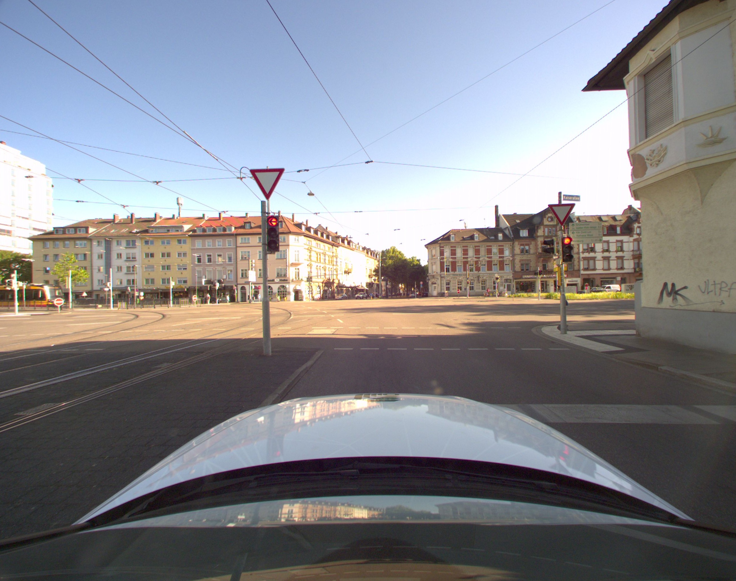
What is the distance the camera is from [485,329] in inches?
401

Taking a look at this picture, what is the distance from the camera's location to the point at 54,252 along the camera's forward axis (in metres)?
58.8

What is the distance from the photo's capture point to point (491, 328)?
10.4 metres

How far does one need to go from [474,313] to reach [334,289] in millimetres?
59884

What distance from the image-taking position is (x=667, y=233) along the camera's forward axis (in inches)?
271

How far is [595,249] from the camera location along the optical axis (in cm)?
5699

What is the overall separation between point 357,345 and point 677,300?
796cm

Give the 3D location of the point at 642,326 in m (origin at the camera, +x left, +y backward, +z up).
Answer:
(-7.34, -7.50, -1.03)

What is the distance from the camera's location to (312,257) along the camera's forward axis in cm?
6363

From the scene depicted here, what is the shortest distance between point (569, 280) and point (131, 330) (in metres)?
68.1

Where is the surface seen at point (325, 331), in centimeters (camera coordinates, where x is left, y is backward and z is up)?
(169, -967, -149)

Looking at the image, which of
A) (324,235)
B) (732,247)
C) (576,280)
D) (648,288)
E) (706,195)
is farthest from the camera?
(324,235)

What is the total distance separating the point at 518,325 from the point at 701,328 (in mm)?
5177

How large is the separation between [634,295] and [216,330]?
45.1 feet

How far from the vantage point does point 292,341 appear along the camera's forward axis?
7.85 meters

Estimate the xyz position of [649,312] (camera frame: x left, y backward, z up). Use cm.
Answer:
(-734, -731, -61)

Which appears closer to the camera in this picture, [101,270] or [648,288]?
[648,288]

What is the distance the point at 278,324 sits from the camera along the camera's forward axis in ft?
40.7

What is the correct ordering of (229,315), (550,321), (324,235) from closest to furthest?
(550,321)
(229,315)
(324,235)

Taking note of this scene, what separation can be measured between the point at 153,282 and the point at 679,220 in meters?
74.8

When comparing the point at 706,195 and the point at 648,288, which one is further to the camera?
the point at 648,288

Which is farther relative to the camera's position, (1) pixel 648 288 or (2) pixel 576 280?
(2) pixel 576 280

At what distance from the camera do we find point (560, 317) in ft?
44.9
